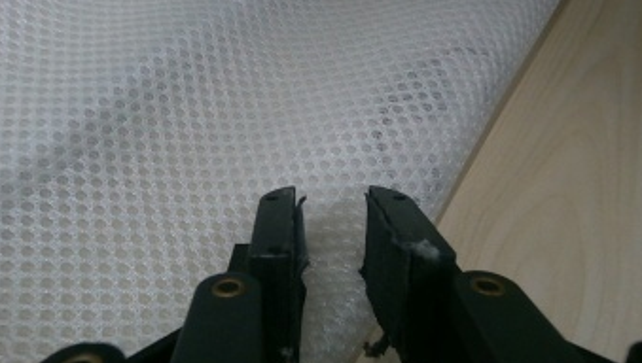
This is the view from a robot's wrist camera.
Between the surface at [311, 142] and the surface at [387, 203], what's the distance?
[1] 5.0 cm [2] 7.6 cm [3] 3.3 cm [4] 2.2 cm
1
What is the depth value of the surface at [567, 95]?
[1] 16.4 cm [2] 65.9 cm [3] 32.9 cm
1
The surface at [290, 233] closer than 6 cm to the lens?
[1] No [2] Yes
1
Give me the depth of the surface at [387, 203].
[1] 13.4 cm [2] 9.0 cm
2
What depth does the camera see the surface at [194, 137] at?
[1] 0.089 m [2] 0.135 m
2
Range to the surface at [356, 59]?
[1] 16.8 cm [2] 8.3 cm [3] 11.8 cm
1
